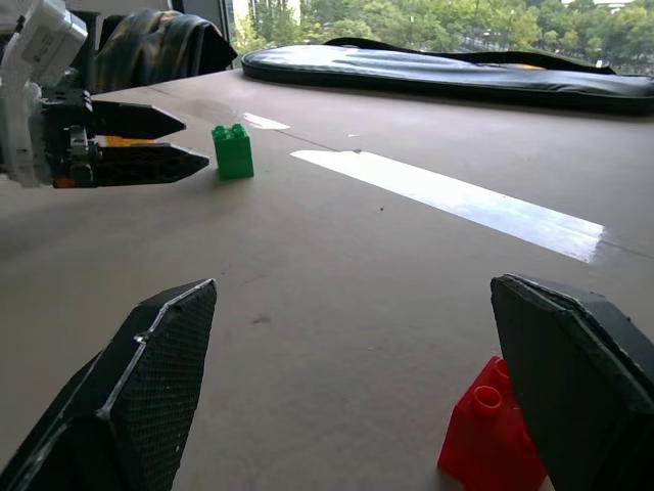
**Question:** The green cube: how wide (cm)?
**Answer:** 3.1

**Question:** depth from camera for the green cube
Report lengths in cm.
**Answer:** 36.3

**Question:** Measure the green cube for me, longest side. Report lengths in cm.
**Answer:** 4.5

